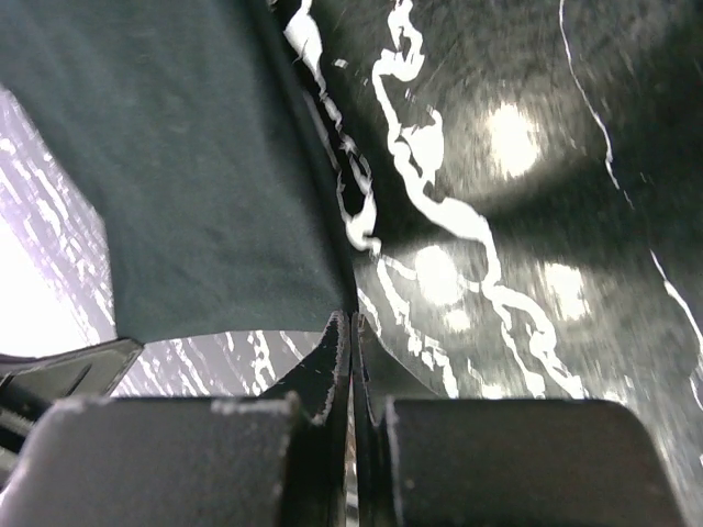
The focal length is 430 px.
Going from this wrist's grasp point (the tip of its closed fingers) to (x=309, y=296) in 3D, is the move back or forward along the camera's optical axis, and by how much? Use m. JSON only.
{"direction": "forward", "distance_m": 0.061}

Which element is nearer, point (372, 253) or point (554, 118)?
point (554, 118)

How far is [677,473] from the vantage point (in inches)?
5.71

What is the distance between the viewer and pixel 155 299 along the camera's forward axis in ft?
0.958

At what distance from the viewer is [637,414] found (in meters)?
0.144

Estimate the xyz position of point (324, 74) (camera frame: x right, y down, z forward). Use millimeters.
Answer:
(-12, -72, 159)

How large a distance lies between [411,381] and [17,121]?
0.471 m

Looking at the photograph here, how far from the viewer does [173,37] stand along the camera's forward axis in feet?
0.610

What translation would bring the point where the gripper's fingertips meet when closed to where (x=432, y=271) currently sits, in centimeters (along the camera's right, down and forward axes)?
(3.2, -1.8, 2.2)

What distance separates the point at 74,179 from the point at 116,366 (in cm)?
14.0

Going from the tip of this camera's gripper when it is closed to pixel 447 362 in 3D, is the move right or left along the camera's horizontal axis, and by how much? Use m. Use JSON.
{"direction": "right", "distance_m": 0.042}

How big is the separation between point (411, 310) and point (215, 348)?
0.215 metres

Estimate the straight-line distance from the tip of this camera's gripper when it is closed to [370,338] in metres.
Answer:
0.030

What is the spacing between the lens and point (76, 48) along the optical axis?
0.232 metres

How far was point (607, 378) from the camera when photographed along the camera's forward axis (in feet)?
0.474

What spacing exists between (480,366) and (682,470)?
73mm

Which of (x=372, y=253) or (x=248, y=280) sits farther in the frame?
(x=248, y=280)

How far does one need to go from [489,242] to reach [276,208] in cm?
9.5

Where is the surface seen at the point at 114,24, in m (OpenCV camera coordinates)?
(-0.116, -0.118, 0.205)

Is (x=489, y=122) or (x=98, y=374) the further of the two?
(x=98, y=374)

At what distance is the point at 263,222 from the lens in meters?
0.204

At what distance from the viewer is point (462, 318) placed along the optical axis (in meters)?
0.172

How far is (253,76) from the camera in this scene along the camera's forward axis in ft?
0.548

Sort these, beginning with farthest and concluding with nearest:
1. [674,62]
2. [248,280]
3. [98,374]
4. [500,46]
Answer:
[98,374] → [248,280] → [500,46] → [674,62]

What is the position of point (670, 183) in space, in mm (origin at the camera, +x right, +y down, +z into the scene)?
(81, -22, 109)

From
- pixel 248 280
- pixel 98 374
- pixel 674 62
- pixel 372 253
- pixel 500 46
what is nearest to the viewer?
pixel 674 62

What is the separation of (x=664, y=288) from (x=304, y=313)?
5.94 inches
